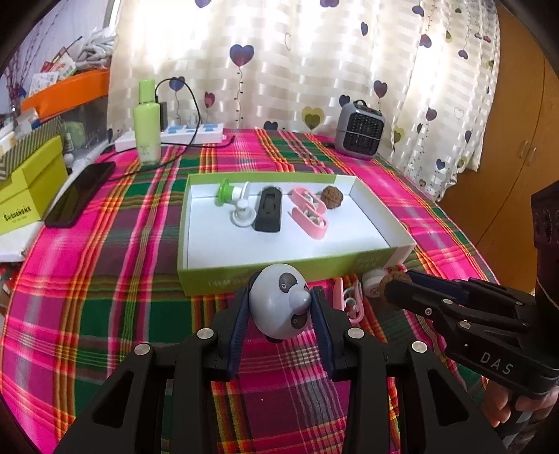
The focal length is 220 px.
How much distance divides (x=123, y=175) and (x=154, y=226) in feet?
0.541

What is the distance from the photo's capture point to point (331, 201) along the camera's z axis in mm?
274

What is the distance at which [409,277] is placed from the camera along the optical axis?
5.57 inches

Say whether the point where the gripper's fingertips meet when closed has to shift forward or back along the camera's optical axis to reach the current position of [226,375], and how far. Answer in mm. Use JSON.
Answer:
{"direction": "back", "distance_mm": 66}

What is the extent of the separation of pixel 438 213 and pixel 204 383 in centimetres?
48.0

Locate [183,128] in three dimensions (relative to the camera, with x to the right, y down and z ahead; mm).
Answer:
(-212, -243, 401)

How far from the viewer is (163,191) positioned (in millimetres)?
260

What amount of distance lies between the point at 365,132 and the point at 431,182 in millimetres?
616

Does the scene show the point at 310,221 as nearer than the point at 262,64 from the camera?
Yes

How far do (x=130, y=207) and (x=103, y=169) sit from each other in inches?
5.40

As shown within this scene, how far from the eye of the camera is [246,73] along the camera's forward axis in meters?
0.426

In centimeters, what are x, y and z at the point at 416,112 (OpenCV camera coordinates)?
(49.1, -44.7, 56.0)

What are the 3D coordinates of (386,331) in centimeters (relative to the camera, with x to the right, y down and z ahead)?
(9.7, 8.5, 16.4)

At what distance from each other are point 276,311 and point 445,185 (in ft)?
3.538

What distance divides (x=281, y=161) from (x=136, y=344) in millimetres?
355

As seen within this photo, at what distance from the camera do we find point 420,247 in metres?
0.262

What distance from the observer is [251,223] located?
0.746ft

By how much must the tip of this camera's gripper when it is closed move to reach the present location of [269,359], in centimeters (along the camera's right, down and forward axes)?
(-0.7, 5.3, 0.7)

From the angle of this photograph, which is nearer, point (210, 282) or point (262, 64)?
point (210, 282)

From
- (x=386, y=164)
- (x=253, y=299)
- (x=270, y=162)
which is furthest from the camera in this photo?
(x=386, y=164)

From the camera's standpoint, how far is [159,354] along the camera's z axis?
6.4cm

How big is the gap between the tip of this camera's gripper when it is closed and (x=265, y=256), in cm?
8.0

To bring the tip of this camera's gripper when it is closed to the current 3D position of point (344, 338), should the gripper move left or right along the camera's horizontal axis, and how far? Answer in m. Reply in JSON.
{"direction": "right", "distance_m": 0.025}

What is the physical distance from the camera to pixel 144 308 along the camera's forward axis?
145mm

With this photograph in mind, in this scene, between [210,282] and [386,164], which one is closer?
[210,282]

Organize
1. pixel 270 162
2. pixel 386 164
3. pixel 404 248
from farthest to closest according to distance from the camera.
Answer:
1. pixel 386 164
2. pixel 270 162
3. pixel 404 248

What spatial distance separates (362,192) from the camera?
0.963 feet
